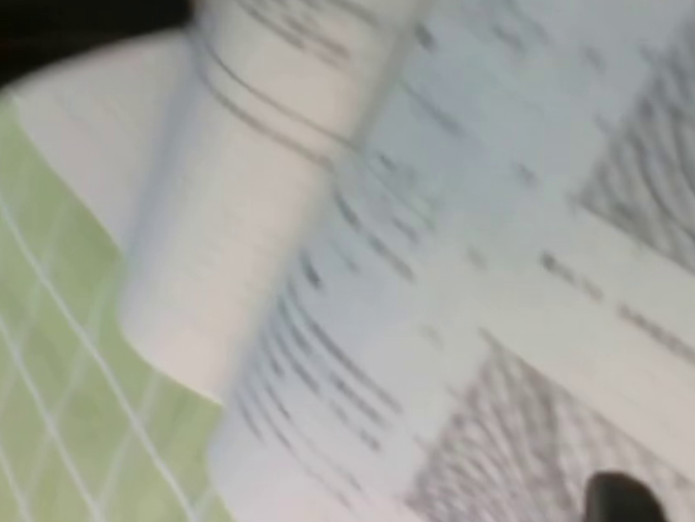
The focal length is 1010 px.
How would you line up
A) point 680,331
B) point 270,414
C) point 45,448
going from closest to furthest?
point 680,331, point 270,414, point 45,448

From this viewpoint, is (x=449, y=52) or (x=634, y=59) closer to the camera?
(x=634, y=59)

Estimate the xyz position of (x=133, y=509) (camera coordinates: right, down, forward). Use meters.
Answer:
(-0.070, 0.082, 0.338)

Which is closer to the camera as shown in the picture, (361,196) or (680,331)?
(680,331)

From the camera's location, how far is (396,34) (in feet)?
0.703

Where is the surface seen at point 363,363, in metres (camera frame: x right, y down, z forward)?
(0.003, 0.021, 0.203)

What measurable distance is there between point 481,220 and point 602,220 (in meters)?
0.026

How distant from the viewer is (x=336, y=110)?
0.228m

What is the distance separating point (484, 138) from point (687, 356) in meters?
0.056

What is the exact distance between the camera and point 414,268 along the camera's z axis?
0.198 meters

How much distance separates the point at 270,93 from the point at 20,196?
0.232 meters

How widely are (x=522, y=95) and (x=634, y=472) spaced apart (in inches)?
2.77

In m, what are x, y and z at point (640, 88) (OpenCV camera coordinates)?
(0.049, -0.029, 0.168)

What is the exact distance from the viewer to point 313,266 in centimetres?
22.0

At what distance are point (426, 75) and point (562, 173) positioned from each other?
42 mm

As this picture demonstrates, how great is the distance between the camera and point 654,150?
0.541 ft

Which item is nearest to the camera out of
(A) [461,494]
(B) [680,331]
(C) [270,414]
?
(B) [680,331]

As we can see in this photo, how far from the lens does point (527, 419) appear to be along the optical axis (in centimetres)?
17.9

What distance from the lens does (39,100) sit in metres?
0.427

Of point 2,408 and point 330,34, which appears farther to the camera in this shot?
point 2,408

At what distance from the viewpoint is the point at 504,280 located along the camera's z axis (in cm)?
18.3

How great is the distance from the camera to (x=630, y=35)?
0.171 meters

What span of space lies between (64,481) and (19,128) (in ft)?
0.517
